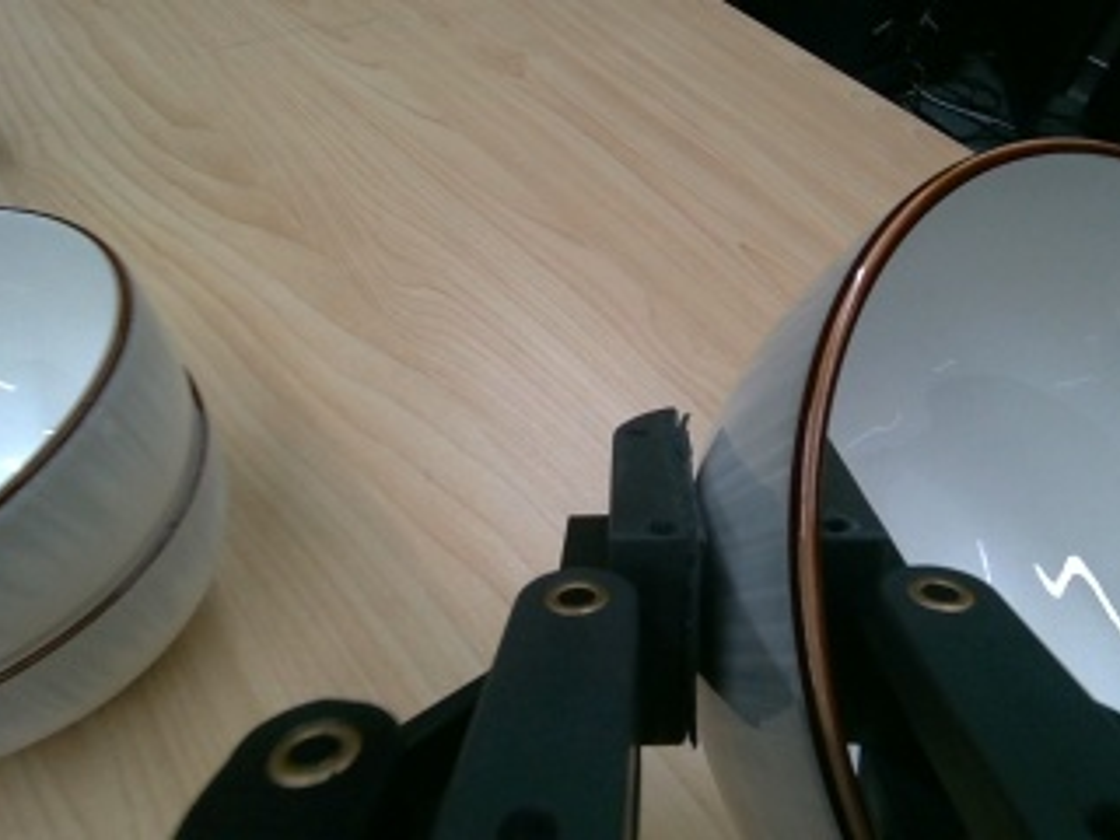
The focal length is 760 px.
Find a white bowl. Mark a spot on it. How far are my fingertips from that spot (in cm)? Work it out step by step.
Where the fingertips would meet: at (712, 478), depth ≈ 11.2 cm
White bowl: at (64, 453), depth ≈ 13.4 cm
Ahead = object depth − fingertip depth = 13.4 − 11.2 = 2.2 cm
Right of the fingertips ≈ -11.4 cm
Down from the fingertips ≈ -0.3 cm
Distance = √(ahead² + right² + down²) = √(2.2² + (-11.4)² + (-0.3)²) = 11.6 cm
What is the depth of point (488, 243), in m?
0.332
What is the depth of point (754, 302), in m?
0.331
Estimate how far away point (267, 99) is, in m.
0.375
